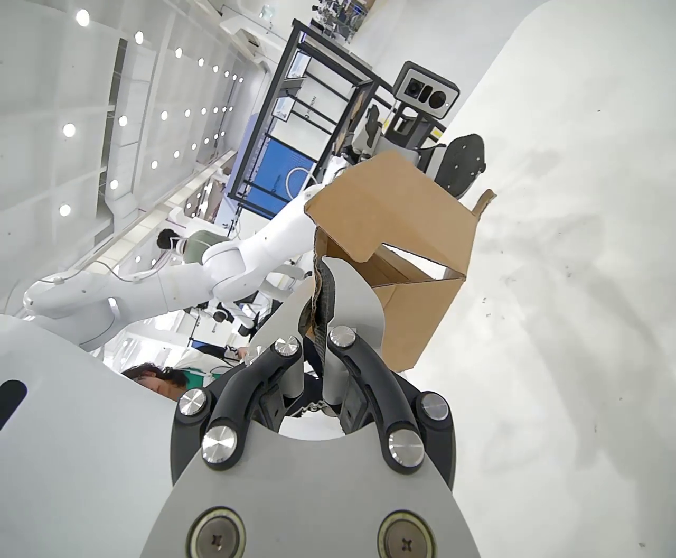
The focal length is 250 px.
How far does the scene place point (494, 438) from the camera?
10.06 inches

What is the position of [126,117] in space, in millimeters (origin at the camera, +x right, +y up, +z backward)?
(-3033, 2457, -3750)

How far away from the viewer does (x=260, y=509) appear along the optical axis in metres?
0.049

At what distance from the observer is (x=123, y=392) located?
30.8cm

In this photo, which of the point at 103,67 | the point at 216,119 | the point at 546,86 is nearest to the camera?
the point at 546,86

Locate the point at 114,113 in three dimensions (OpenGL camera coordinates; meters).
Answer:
(-3.067, 2.397, -3.547)

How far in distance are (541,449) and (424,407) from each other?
0.258 metres

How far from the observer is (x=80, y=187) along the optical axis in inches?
137.70

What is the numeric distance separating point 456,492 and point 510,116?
0.526 m

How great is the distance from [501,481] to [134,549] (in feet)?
1.144

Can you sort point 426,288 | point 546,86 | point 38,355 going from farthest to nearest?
point 546,86
point 38,355
point 426,288

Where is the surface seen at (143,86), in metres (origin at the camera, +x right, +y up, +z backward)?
(-2.809, 2.969, -3.766)

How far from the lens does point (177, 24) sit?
3.745m

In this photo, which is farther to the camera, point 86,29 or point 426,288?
point 86,29

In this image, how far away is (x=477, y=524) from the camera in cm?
23.7

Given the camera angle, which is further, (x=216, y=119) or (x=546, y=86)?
(x=216, y=119)

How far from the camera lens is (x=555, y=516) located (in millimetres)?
186

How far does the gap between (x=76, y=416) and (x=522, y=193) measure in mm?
583

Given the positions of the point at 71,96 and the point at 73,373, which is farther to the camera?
the point at 71,96

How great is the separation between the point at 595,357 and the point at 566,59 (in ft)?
1.327

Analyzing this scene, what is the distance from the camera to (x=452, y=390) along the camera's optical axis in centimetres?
32.2

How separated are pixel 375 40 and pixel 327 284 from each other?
5.346 meters

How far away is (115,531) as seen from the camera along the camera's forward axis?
209 mm
